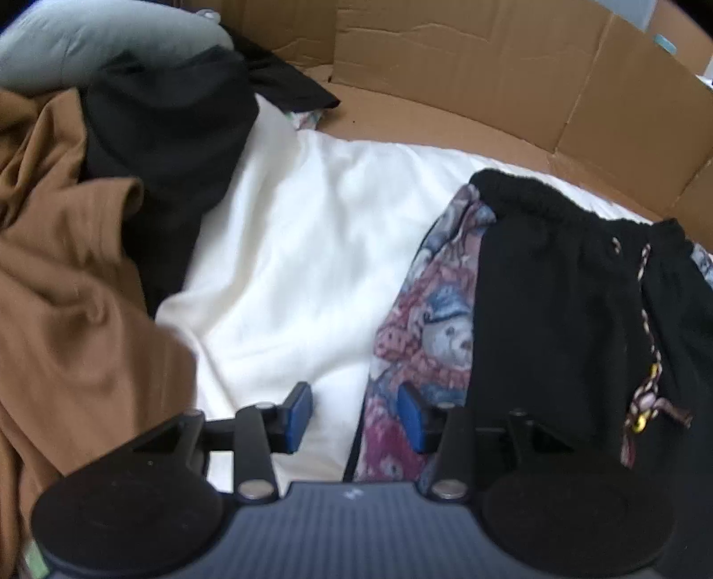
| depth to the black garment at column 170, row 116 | 13.3cm |
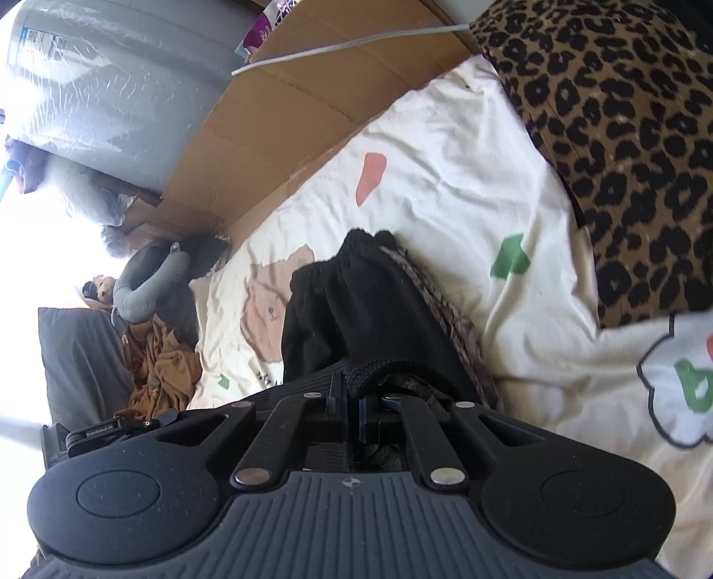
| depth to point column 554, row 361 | 19.3cm |
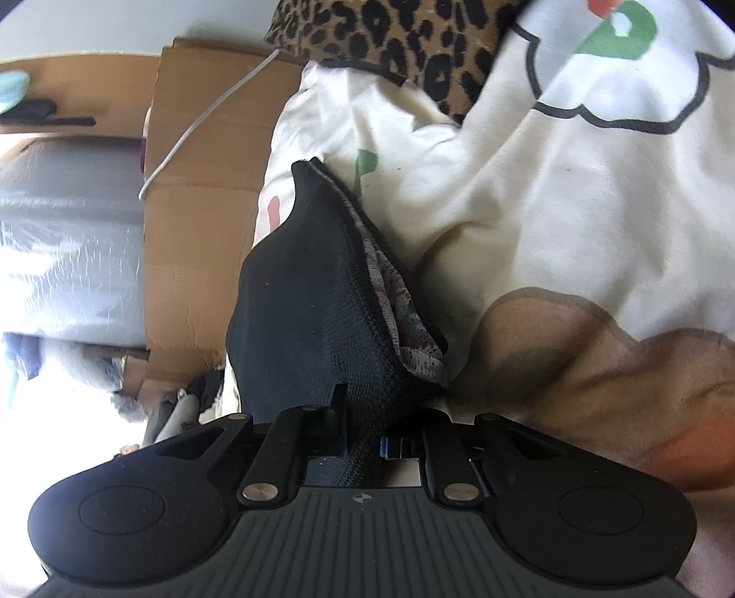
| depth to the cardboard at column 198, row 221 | 52.8cm |
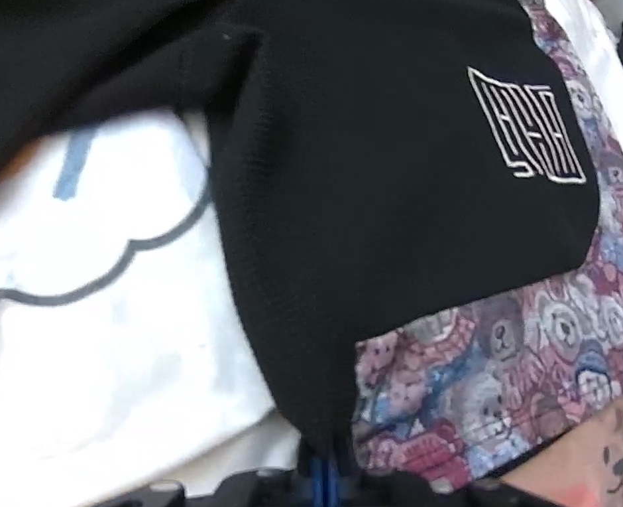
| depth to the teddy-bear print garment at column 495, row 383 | 19.5cm |
